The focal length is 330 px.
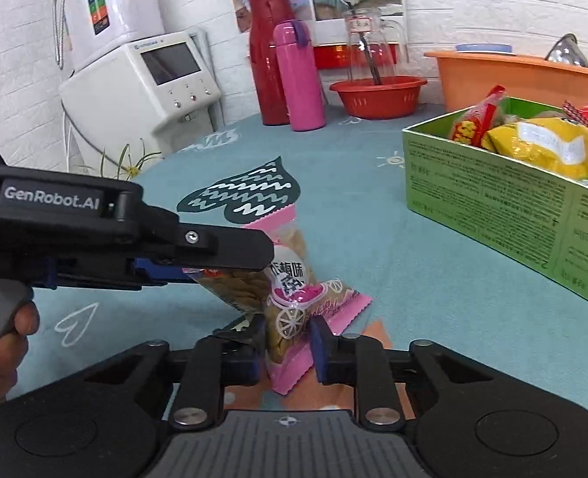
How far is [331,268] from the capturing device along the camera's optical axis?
0.217 m

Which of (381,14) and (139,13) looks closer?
(381,14)

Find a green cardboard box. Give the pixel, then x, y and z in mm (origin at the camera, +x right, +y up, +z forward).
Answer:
(507, 214), at (133, 15, 173)

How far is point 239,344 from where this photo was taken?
93 millimetres

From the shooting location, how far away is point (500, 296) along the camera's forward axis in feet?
0.530

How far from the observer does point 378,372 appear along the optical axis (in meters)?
0.073

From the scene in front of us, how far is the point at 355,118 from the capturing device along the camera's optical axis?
0.548 m

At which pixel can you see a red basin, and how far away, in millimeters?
[377,95], 489 millimeters

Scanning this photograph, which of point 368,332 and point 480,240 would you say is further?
point 480,240

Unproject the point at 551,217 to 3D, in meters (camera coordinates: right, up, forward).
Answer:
(0.146, 0.013, 0.144)

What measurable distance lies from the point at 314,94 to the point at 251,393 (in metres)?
0.483

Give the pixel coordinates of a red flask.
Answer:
[269,60]

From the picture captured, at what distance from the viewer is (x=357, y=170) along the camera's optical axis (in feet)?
1.142

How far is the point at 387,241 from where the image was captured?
0.754ft

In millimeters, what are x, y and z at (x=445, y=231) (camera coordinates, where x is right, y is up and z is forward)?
(112, 6, 225)

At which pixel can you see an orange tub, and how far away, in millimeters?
(516, 73), 299 millimeters

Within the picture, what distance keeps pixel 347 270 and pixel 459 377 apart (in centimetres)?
14.1

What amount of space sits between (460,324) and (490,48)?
474 millimetres

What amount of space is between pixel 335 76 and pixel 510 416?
0.704 meters

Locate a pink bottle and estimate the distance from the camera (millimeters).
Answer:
(298,78), 491 millimeters

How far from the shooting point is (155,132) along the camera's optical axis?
26.17 inches

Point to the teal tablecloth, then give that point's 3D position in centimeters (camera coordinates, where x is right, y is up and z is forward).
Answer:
(441, 289), at (8.7, -3.0, 17.9)

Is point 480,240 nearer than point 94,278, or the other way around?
point 94,278
